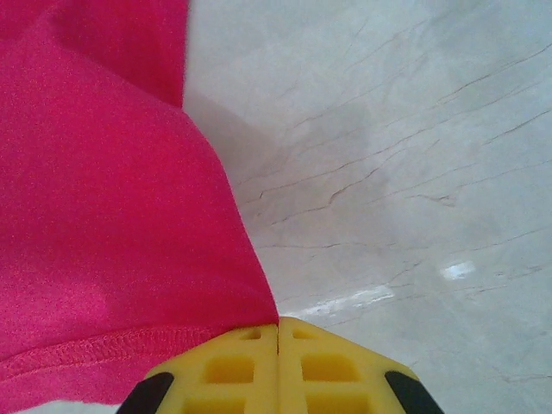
**Please report the distance between the lens and pixel (x=265, y=13). (in centimetres)**
Roughly 15.4 centimetres.

**For the log: distance between pixel (x=467, y=190) and pixel (x=350, y=131)? (in centimetres)**
Roughly 6.1 centimetres.

**How far is pixel (x=265, y=13) away from pixel (x=141, y=97)? (in centimetres)**
Roughly 6.9 centimetres.

**How far back from the lens is pixel (x=350, y=131)? (in centimetres)**
Roughly 16.0 centimetres.

**Length of the straight line joining pixel (x=469, y=375) and pixel (x=360, y=103)? (in centimetres)**
Roughly 15.2 centimetres.

**what depth is pixel (x=141, y=97) at
(in centimetres)**
Roughly 15.9 centimetres.

